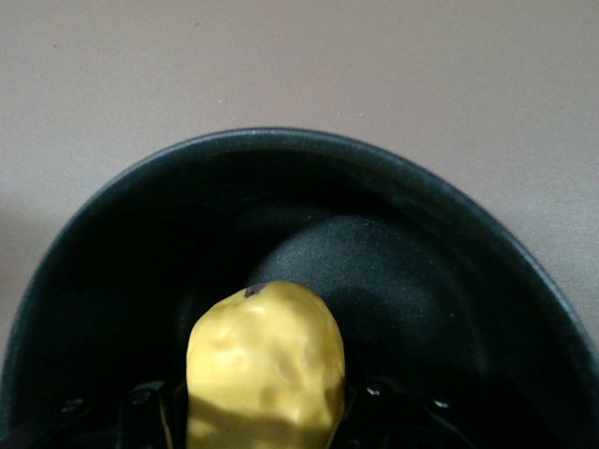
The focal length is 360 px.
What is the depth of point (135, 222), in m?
0.125
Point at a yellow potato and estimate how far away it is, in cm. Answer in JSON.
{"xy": [265, 359], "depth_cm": 11.9}
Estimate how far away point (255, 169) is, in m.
0.120
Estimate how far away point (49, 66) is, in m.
0.237
